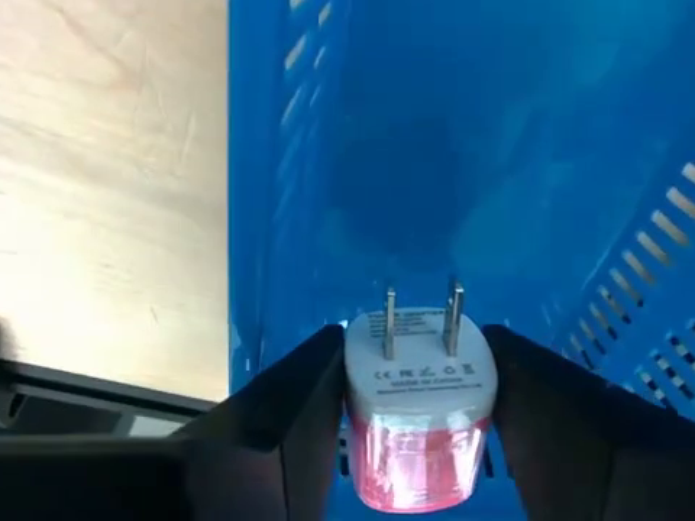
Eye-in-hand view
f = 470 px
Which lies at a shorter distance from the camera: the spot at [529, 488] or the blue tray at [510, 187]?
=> the spot at [529, 488]
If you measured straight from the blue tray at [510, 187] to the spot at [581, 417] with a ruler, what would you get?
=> ~7.7 centimeters
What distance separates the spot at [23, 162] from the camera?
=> ~11.9 centimeters
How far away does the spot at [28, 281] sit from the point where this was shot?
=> ~14.6 centimeters
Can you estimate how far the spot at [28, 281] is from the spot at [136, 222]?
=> ~4.4 centimeters
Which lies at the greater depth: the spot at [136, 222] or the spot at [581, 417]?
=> the spot at [136, 222]
